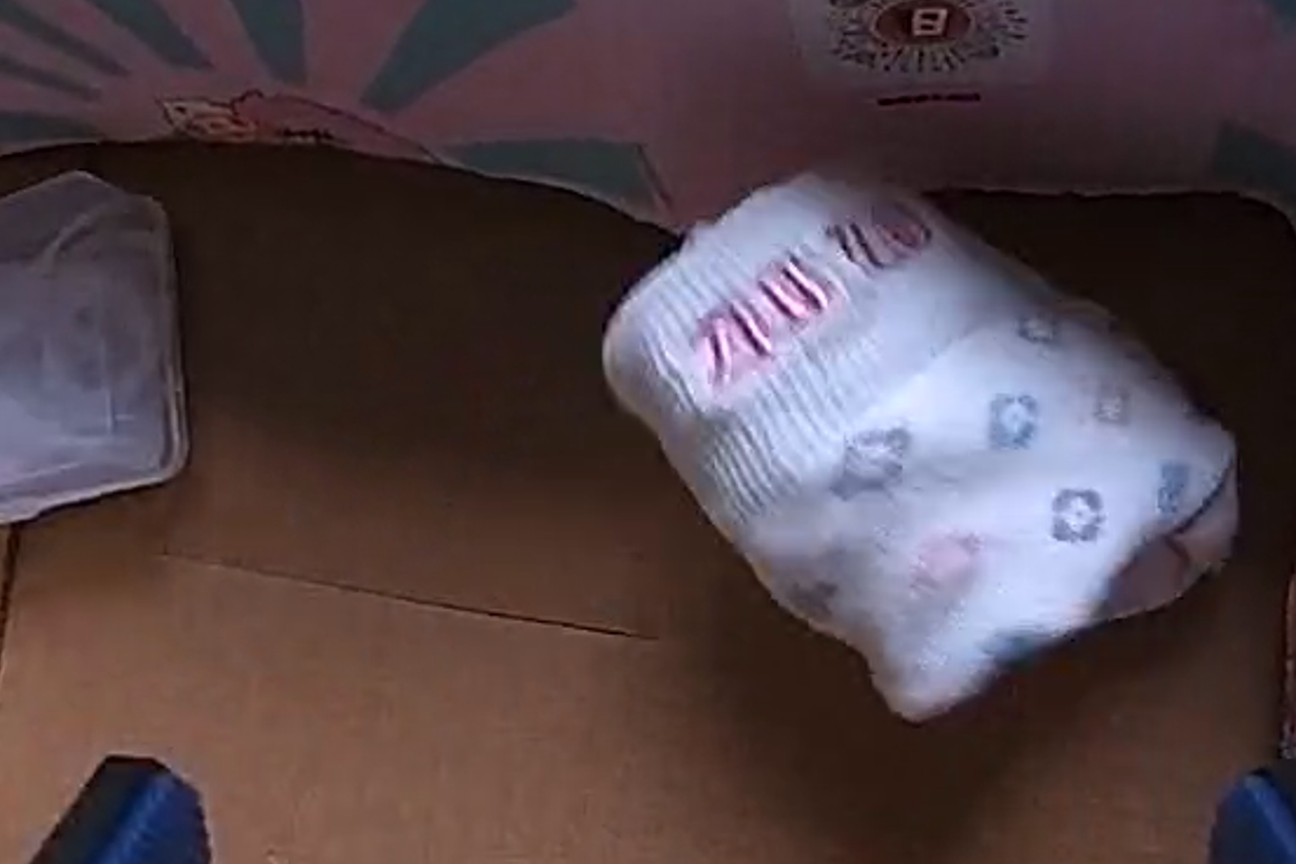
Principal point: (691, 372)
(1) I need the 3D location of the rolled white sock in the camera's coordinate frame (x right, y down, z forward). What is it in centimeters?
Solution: (2.7, 0.5, 16.5)
